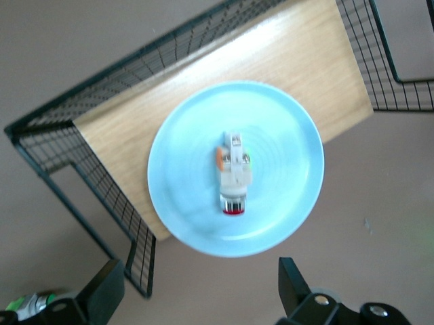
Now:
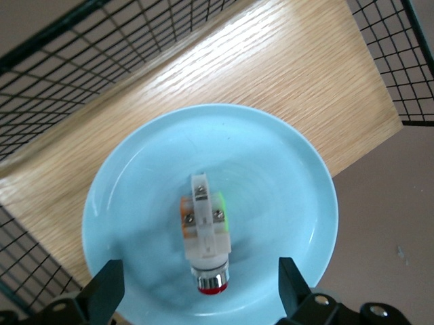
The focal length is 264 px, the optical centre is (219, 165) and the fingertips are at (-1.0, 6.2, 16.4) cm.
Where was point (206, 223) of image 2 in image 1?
[238, 162]
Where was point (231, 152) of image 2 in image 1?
[254, 118]
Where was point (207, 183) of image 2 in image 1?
[240, 135]
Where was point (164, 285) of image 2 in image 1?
[196, 213]
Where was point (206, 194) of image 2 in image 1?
[240, 143]
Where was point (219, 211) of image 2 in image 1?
[246, 155]
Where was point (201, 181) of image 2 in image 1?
[236, 133]
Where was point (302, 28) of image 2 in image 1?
[310, 34]
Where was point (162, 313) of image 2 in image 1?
[193, 234]
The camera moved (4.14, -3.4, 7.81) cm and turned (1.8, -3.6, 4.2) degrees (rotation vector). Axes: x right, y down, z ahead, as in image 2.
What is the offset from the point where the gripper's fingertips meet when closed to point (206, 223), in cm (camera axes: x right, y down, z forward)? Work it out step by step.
Match in image 1: (238, 162)
Lens distortion: small
With the camera's turn undone = (238, 162) rotated by (-1.8, 3.6, -4.2) degrees = (255, 168)
Shift in y = 168 - 223 = -55 px
Pixels from centre = 168 - 165 = 3 px
Depth = (focal length * move down - pixels from centre * move ahead) / shift = (264 * (-3.4) - 3 * 7.81) / (-55) = (-897.6 - 23.43) / (-55) = -921.03 / (-55) = 16.7 cm
Right of the camera = (x - centre x) * depth / focal length = (206 - 219) * 16.7 / 264 = -0.8 cm
Down from the camera = (y - centre y) * depth / focal length = (223 - 165) * 16.7 / 264 = 3.7 cm
From the fingertips = (right, down, depth) - fingertips = (-0.8, 3.7, 16.7) - (-1.0, 6.2, 16.4) = (0.2, -2.5, 0.3) cm
Between the fingers? no
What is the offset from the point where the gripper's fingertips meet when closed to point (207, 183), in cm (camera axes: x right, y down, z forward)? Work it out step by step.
Match in image 1: (240, 135)
Lens distortion: small
With the camera's turn undone = (240, 135) rotated by (-1.8, 3.6, -4.2) degrees = (255, 141)
Shift in x = 255 - 207 = 48 px
Pixels from centre = 255 - 219 = 36 px
Depth = (focal length * move right - pixels from centre * move ahead) / shift = (264 * 4.14 - 36 * 7.81) / 48 = (1092.96 - 281.16) / 48 = 811.8 / 48 = 16.9 cm
Right of the camera = (x - centre x) * depth / focal length = (207 - 219) * 16.9 / 264 = -0.8 cm
Down from the camera = (y - centre y) * depth / focal length = (183 - 165) * 16.9 / 264 = 1.2 cm
From the fingertips = (right, down, depth) - fingertips = (-0.8, 1.2, 16.9) - (-1.0, 6.2, 16.4) = (0.2, -5.0, 0.5) cm
Between the fingers? no
